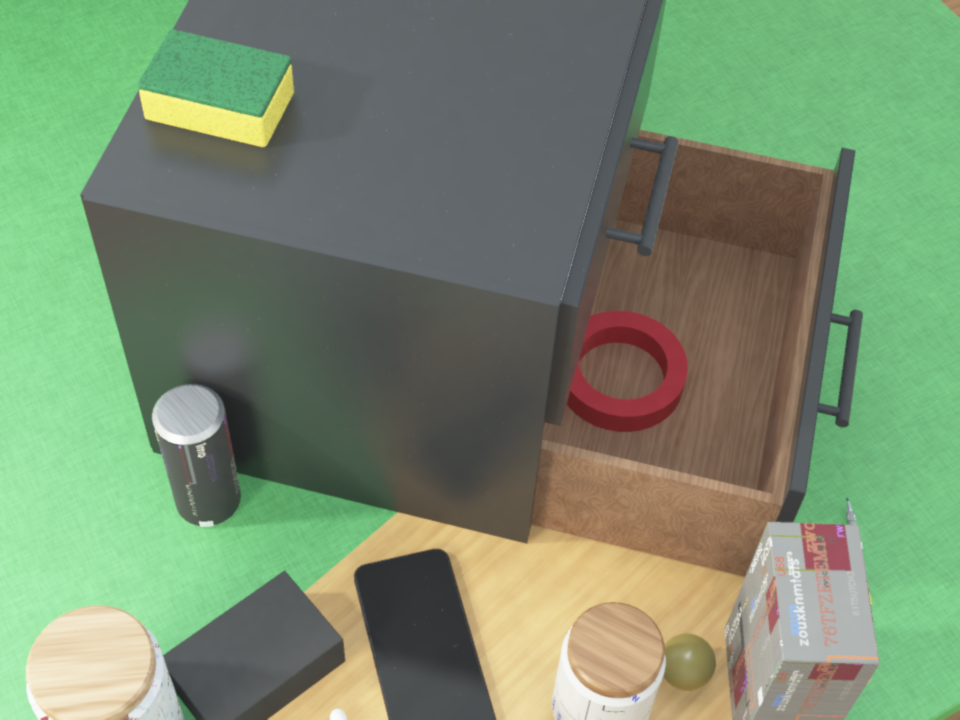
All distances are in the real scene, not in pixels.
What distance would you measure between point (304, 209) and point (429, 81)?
146 millimetres

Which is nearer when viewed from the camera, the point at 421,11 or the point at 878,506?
the point at 421,11

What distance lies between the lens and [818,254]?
47.27 inches

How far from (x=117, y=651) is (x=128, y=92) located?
0.68 meters

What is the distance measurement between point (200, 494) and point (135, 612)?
10.5 centimetres

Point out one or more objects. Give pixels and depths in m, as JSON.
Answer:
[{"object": "can", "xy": [197, 454], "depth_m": 1.082}, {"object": "box", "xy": [801, 626], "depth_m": 0.953}]

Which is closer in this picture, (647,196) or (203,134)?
(203,134)

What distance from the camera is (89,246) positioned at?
1.34 m

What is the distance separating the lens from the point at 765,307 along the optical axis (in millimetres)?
1311

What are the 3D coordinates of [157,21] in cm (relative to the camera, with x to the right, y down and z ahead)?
(-33.5, -35.2, 151.4)

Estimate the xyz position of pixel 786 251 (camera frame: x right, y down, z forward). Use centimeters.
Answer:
(28.2, -10.0, 134.1)

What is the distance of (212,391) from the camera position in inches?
43.04

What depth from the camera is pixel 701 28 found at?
1.54 metres

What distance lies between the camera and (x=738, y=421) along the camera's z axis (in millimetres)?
1239

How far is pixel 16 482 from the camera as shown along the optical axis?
3.912 ft

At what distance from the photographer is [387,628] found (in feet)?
3.67

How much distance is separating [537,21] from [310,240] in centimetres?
26.2

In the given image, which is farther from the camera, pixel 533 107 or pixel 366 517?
pixel 366 517
